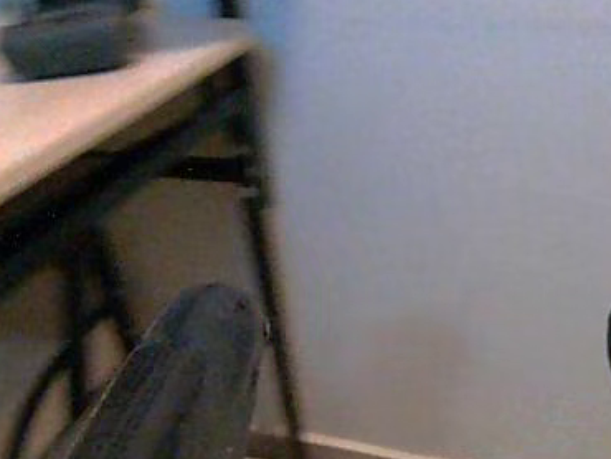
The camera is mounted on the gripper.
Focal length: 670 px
<question>How much distance lies between the point at (284, 378) and the point at (23, 167), point to point? In meters, please. Leave out the unit.</question>
<answer>0.556</answer>
<question>Checking: how far is the point at (276, 240) from the point at (202, 372)? In meters, please. Leave out the unit.</question>
<answer>0.688</answer>
<question>Give the depth of the point at (23, 167) relative to the camera. In meters, please. Leave out the unit.</question>
<answer>0.364</answer>
<question>What's the distance from my viewpoint to the point at (293, 426)? In meters, please. Leave out the unit.</question>
<answer>0.900</answer>
<question>Pick the farther one: the point at (202, 372) or the point at (261, 14).</question>
<answer>point at (261, 14)</answer>
<question>Depth reading at the point at (468, 451)? In meters, please. Leave out the unit.</question>
<answer>0.834</answer>
<question>Work out how far the point at (276, 240) is from the camera's viewpoint. In meters, please. Leave out the unit.</question>
<answer>0.763</answer>
